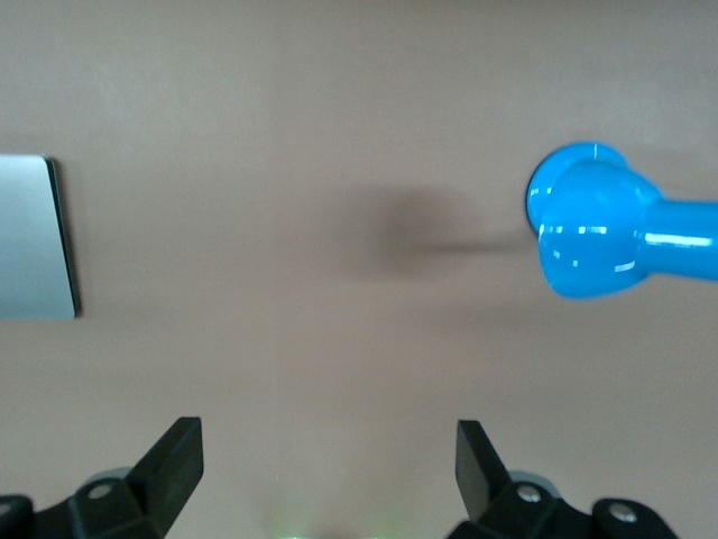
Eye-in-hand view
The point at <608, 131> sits 553 mm from the camera.
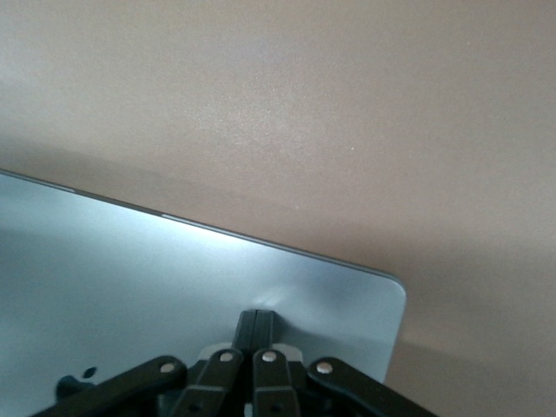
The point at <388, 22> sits 158 mm from the camera.
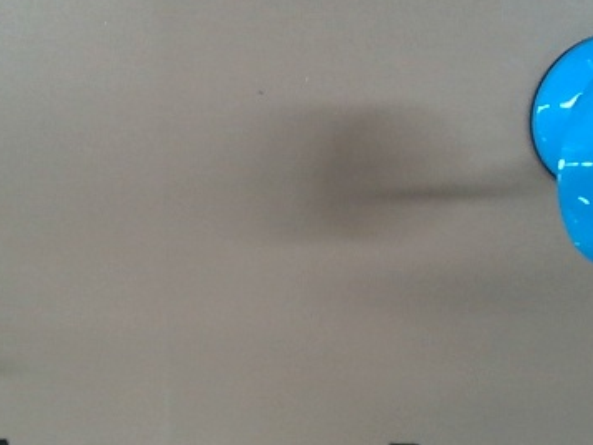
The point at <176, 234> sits 591 mm from the camera.
